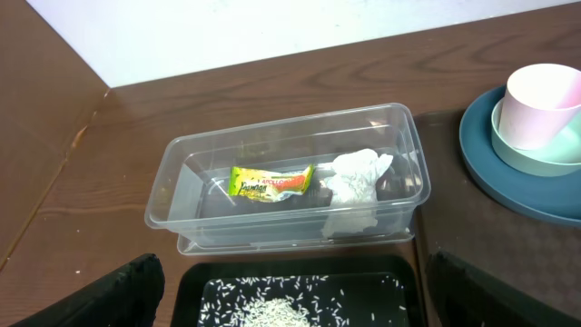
Guess how far the surface at (499, 256) is from the lens. (Unit: inches) Answer in JSON. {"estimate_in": 12.7}
What's the z-distance of the surface at (541, 172) from the camera (inches)? Answer in JSON. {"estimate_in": 13.5}
How far back from the lens is the surface at (352, 223) (inches)? Answer in JSON. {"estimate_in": 12.8}
